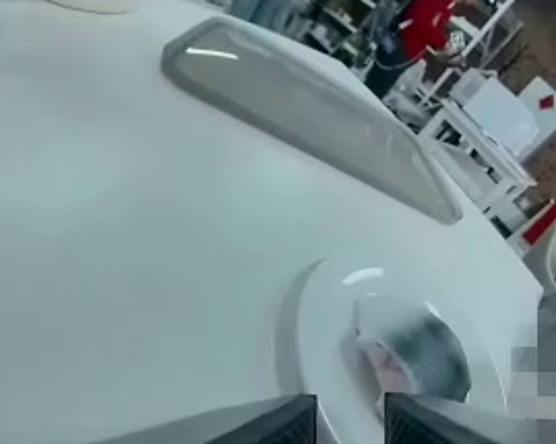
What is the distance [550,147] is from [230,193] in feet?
12.794

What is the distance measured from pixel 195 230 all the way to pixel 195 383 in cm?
7.2

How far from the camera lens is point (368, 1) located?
11.006ft

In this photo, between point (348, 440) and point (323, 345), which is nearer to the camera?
point (348, 440)

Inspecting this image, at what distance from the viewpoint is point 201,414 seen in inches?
3.93

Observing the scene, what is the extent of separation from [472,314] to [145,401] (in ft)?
0.780

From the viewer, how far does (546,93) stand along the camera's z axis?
85.40 inches

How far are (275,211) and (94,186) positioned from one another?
0.323ft

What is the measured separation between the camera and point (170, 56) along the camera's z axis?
25.1 cm

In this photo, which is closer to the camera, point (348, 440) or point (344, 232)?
point (348, 440)

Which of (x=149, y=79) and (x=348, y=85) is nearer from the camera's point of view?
(x=149, y=79)

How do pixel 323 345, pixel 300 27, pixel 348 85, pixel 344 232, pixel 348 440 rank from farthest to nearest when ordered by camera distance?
pixel 300 27
pixel 348 85
pixel 344 232
pixel 323 345
pixel 348 440

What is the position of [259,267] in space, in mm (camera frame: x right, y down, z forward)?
(-10, 23, 157)

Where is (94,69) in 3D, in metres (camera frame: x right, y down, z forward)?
(-0.133, -0.105, 0.204)

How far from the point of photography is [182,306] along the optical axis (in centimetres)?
12.6

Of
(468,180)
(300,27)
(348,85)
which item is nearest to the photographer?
(348,85)

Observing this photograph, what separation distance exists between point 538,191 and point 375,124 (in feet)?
11.865

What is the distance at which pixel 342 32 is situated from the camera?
363.6cm

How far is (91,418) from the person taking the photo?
0.279ft

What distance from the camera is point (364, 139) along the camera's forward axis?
341 millimetres

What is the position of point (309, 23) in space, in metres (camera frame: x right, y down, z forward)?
(0.304, -2.636, 3.785)

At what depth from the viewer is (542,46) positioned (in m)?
2.415

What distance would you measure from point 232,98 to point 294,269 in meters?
0.164
